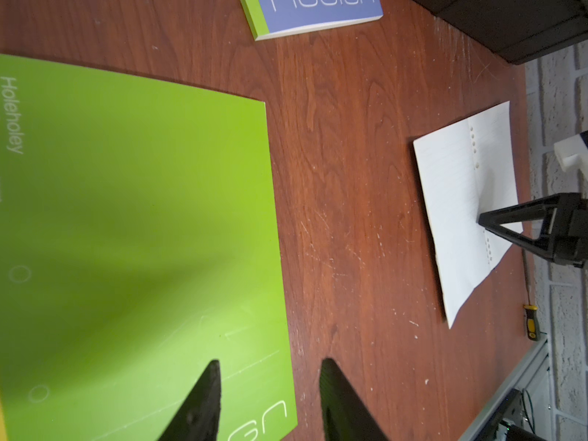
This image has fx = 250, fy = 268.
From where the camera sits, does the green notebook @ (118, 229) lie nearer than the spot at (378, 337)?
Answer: yes
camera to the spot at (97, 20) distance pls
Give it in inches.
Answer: roughly 4.5 in
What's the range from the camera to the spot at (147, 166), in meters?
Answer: roughly 0.125 m
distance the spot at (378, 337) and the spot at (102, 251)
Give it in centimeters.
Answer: roughly 23.1 cm
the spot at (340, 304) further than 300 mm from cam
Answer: no
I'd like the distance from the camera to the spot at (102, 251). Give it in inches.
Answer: roughly 4.4 in
